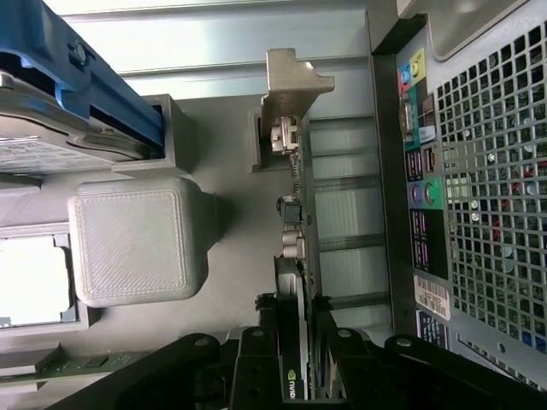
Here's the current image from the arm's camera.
The gpu at (292, 231) is it farther from camera than the surface at (174, 41)? Write 1 for yes and 0 for no. Answer: 0
The surface at (299, 293) is it farther from camera than the surface at (377, 96)? Write 1 for yes and 0 for no. Answer: 0
The surface at (514, 343) is it farther from camera than the surface at (110, 300)? Write 1 for yes and 0 for no. Answer: 1
The surface at (255, 167) is it farther from camera than the surface at (526, 142)? Write 1 for yes and 0 for no. Answer: 1
